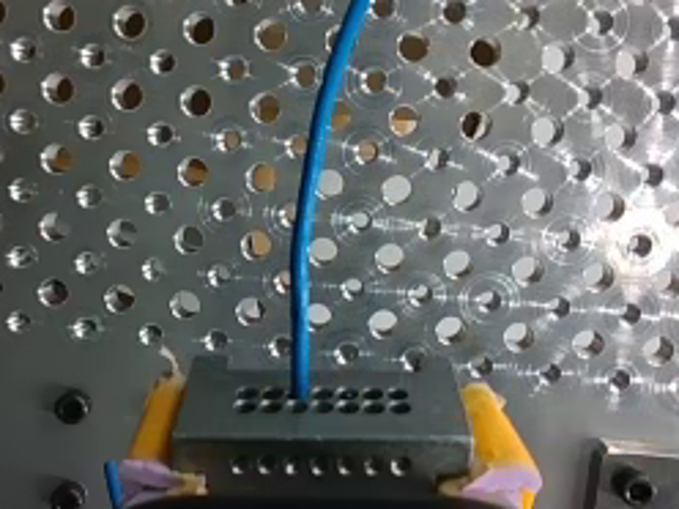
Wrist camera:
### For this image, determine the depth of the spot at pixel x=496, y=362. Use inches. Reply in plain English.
Around 9.6 inches.

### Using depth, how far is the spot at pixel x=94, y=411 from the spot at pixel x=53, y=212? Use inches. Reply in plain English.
2.4 inches

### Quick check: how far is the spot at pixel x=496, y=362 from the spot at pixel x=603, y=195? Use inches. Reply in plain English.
About 2.2 inches, straight-line.

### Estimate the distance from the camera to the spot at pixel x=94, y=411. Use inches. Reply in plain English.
Estimated at 9.8 inches.

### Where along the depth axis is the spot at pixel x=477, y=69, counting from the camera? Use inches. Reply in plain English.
Depth: 9.2 inches.

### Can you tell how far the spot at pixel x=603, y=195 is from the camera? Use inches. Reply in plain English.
Maybe 9.4 inches.

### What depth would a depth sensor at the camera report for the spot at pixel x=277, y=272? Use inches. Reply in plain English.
Depth: 9.6 inches.

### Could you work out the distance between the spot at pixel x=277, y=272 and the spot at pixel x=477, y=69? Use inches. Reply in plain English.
About 3.2 inches.

